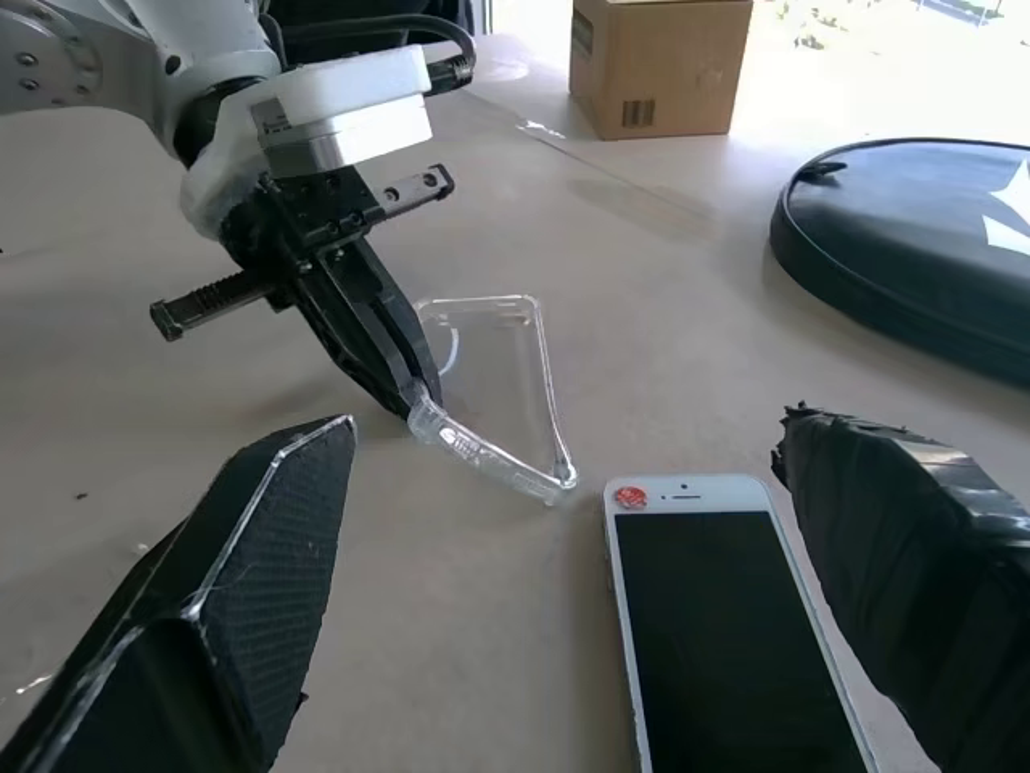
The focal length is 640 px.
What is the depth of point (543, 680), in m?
0.172
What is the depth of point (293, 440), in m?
0.082
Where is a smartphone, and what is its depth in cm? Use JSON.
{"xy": [734, 628], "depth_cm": 18.0}
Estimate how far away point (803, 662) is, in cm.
17.2
